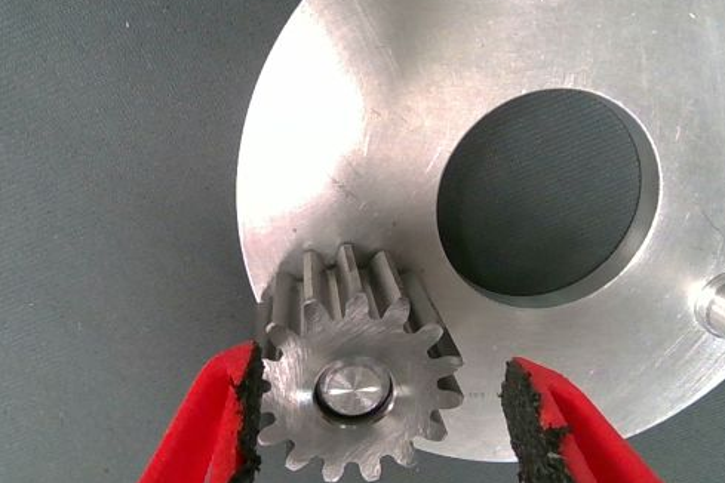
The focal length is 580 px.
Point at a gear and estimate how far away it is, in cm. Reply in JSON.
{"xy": [365, 363], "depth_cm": 10.2}
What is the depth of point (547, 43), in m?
0.116
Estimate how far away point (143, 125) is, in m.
0.121
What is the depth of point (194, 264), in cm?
13.1
